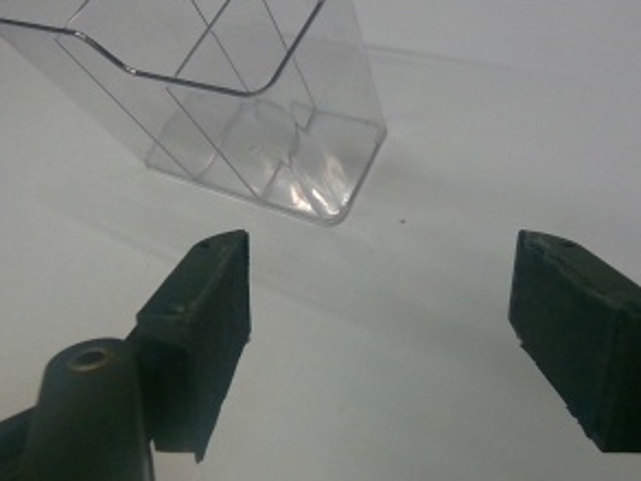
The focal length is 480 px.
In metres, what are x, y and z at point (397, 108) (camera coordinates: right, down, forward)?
(0.038, -0.066, 0.236)

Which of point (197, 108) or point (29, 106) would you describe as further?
point (29, 106)

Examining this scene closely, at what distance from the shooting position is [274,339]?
20.2cm

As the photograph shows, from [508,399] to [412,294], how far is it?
2.06 inches

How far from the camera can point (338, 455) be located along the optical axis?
175 millimetres

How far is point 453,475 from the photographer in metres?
0.16

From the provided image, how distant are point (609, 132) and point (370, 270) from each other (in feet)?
0.38

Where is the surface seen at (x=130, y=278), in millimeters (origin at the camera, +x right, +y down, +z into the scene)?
(-94, 19, 239)

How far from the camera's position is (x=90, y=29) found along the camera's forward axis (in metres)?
0.17

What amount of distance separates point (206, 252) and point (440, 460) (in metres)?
0.12

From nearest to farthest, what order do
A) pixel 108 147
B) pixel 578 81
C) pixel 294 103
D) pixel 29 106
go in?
pixel 294 103 < pixel 578 81 < pixel 108 147 < pixel 29 106

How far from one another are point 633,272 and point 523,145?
0.07 metres

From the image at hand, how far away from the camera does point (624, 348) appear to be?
6.6 cm

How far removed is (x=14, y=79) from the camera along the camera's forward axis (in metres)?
0.35

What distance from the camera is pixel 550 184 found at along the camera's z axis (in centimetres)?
19.4

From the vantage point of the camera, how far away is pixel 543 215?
7.46 inches

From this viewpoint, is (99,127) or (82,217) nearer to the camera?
(82,217)

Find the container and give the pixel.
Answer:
[204, 81]
